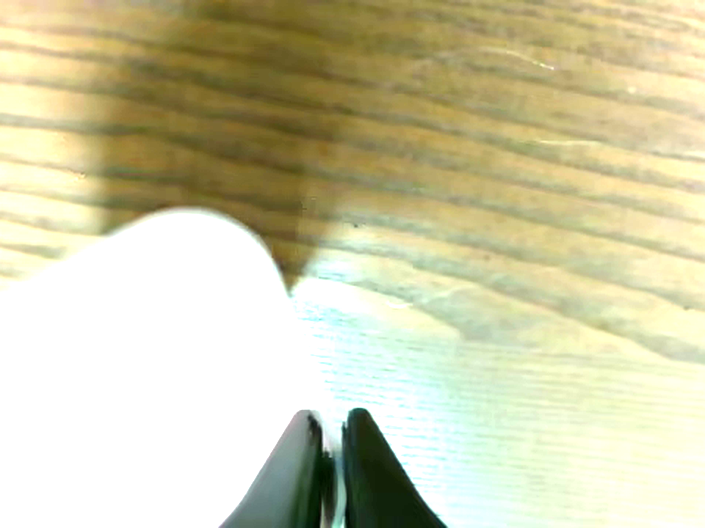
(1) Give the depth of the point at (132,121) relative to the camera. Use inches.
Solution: 5.4 inches.
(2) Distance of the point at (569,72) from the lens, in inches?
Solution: 5.8 inches.
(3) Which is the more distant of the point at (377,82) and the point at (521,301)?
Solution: The point at (521,301).
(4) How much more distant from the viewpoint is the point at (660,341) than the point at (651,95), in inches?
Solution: 1.1 inches.
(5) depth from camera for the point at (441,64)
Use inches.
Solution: 5.6 inches.
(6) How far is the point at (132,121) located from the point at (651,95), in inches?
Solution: 6.2 inches.
